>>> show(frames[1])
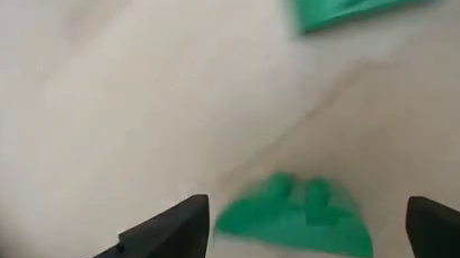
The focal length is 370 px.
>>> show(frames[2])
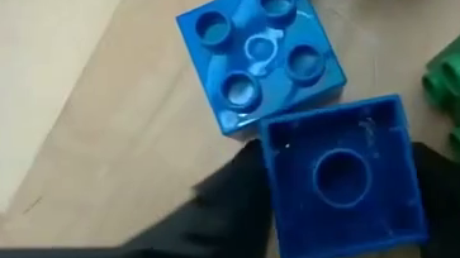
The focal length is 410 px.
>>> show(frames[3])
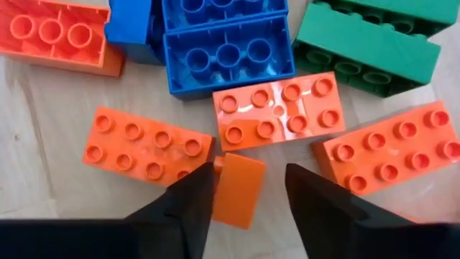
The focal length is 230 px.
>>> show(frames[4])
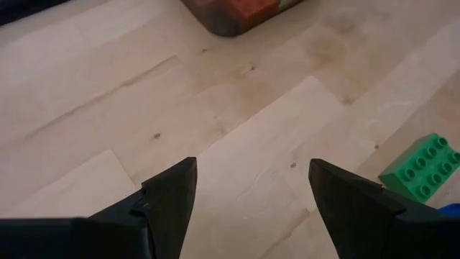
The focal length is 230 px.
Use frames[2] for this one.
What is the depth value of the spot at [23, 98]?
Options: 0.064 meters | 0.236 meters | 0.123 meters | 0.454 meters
0.123 meters

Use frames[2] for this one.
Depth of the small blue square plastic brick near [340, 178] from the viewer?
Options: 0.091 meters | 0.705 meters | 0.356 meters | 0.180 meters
0.091 meters

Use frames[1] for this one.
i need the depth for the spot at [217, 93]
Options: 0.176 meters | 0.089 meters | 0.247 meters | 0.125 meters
0.176 meters

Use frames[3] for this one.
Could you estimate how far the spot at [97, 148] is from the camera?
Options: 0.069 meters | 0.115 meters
0.115 meters

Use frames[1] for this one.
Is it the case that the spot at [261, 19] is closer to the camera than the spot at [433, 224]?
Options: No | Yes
No

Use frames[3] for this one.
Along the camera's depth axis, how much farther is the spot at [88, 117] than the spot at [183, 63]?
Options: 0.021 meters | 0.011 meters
0.021 meters

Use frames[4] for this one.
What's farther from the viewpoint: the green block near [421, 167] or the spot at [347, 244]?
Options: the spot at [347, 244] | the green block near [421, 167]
the green block near [421, 167]

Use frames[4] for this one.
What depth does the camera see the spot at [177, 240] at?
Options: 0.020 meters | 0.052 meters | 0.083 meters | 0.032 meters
0.083 meters

